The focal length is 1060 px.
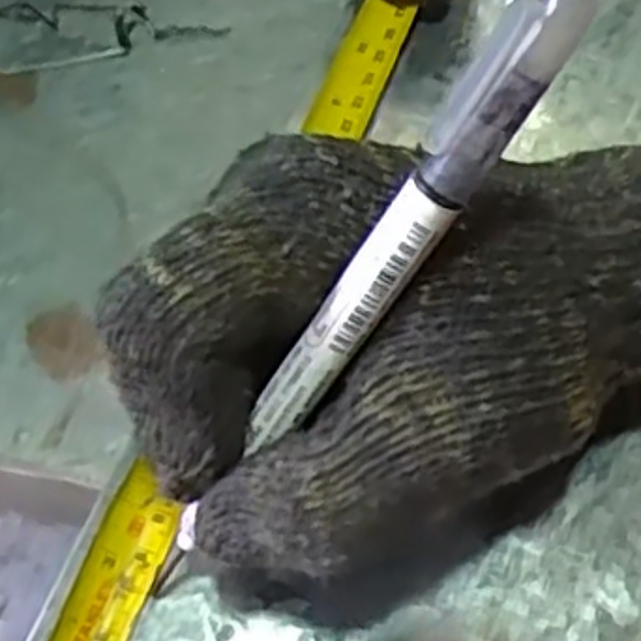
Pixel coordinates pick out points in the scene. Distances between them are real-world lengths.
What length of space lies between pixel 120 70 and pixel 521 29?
205 millimetres

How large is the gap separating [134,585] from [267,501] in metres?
0.066

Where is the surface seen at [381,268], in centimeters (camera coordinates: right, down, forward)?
(1.2, -1.0, 20.1)

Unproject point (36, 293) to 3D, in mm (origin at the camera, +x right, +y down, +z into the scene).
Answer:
(-81, -8, 310)

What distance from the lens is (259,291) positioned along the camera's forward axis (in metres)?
0.202

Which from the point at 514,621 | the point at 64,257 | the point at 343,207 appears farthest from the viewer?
the point at 64,257

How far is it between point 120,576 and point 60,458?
38 mm

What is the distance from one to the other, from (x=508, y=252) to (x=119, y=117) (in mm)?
170

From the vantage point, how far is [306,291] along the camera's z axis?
0.680 feet

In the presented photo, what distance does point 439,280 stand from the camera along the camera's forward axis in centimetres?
21.0

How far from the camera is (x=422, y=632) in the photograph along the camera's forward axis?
10.00 inches

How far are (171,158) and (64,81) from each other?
49 millimetres

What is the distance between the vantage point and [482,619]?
25.5cm

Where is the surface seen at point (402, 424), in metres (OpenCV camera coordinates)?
(0.016, 0.020, 0.208)

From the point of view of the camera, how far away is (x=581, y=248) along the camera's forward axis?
226mm

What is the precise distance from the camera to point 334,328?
0.687 ft

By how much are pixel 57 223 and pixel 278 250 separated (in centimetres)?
13.8

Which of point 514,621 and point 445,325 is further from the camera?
point 514,621

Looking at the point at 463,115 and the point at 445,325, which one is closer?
the point at 463,115

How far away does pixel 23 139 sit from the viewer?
0.336 metres

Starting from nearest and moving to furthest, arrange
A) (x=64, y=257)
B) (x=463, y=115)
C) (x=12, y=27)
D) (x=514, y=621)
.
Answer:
(x=463, y=115)
(x=514, y=621)
(x=64, y=257)
(x=12, y=27)

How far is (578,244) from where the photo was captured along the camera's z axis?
22.6 cm

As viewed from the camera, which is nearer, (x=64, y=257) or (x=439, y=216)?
(x=439, y=216)
